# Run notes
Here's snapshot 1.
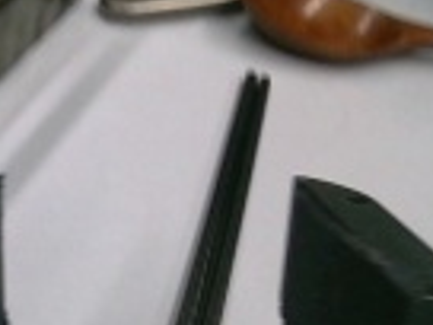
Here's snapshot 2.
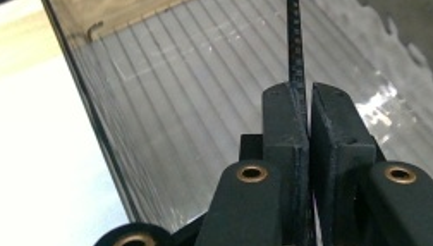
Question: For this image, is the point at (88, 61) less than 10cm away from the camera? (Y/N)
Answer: N.

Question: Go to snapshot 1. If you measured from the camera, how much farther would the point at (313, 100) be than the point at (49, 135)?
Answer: 4.2cm.

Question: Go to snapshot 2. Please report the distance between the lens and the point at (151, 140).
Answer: 22.3cm.

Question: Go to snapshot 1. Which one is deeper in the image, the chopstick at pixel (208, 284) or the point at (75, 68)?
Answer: The point at (75, 68).

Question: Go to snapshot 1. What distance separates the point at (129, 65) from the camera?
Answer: 25.2cm.

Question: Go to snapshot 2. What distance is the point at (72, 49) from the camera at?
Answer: 18.2cm.

